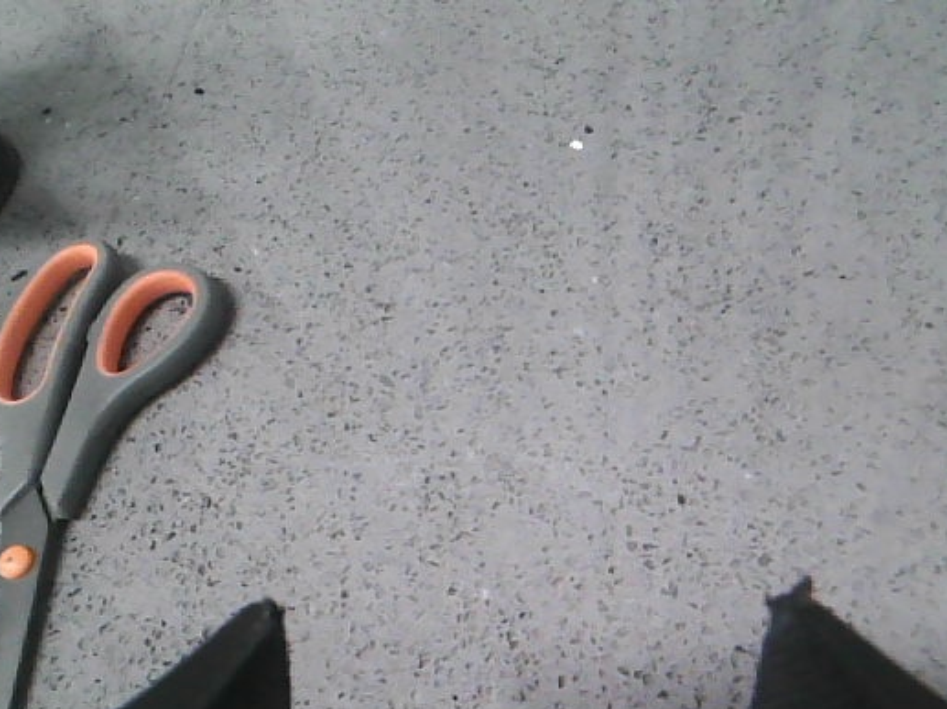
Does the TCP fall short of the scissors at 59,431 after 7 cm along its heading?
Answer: yes
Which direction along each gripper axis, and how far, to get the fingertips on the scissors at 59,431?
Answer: left 14.9 cm, then down 3.3 cm, then forward 17.1 cm
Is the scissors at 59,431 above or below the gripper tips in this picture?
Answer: above
